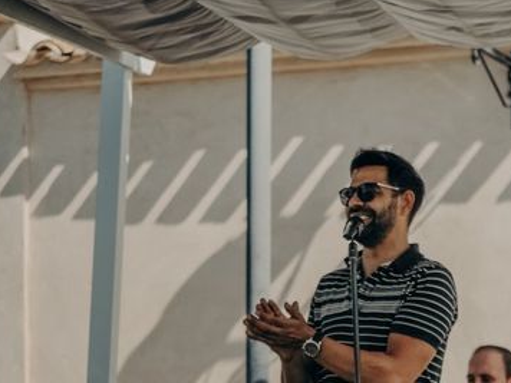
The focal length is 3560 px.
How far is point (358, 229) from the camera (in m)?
9.750
